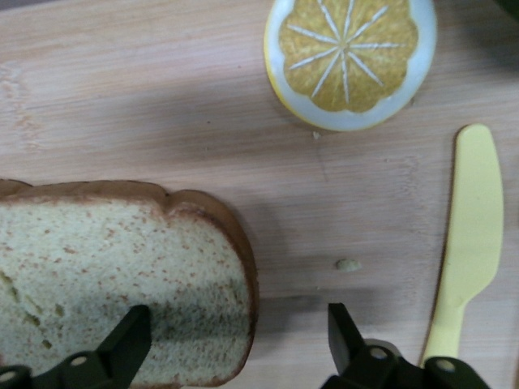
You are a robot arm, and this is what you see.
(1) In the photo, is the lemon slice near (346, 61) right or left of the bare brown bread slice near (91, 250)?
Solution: right
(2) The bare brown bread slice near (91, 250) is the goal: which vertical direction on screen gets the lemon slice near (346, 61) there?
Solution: down
